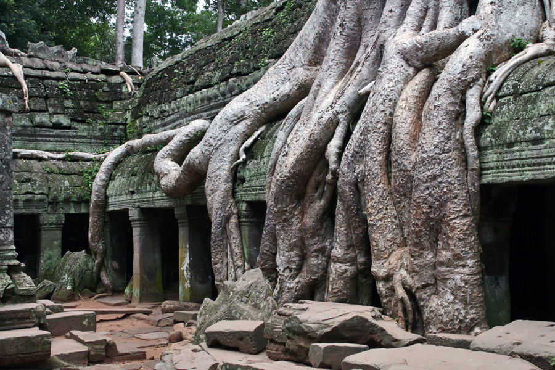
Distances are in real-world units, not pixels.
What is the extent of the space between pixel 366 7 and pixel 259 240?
2.91 metres

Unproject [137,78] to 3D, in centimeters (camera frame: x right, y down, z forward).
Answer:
(-306, -233, 1263)

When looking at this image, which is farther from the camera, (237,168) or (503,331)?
(237,168)

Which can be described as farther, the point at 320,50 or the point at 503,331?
the point at 320,50

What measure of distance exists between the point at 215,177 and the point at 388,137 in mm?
2740

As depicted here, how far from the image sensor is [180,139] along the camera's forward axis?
8.14 m

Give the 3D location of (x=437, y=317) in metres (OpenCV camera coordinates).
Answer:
(1.17, 0.97, 4.21)

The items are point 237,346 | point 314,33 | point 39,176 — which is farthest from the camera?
point 39,176

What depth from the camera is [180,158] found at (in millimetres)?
8312

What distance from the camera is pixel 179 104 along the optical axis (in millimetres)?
9578

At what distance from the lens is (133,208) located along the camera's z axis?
940 cm

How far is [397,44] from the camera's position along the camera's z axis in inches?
195

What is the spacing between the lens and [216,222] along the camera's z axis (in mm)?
6832

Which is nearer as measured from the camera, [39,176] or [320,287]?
[320,287]

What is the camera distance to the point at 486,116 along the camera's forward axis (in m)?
4.27

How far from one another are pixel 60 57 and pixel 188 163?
6.42 m

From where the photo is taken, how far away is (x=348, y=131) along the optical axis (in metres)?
5.50

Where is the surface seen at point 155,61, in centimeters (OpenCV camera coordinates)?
(-278, -279, 1306)

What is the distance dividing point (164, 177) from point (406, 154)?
423cm

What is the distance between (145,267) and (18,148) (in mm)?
4007

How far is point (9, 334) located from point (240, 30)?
19.4ft

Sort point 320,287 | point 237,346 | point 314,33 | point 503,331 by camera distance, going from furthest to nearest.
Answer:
point 314,33, point 320,287, point 237,346, point 503,331

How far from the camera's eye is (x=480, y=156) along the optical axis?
4227mm
